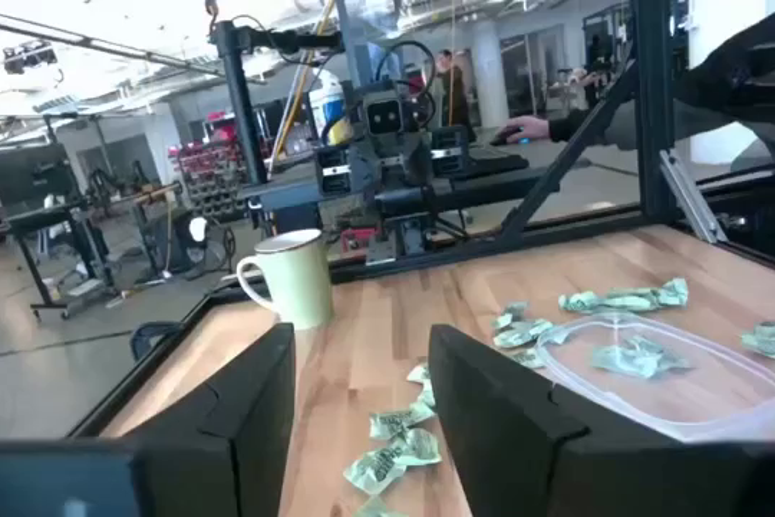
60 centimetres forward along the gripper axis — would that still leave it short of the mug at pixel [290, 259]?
Nope
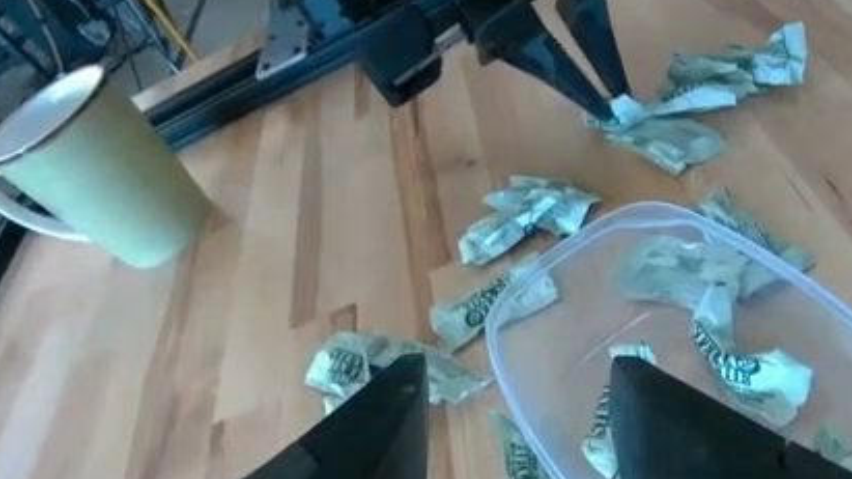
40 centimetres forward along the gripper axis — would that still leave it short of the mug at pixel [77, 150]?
Nope
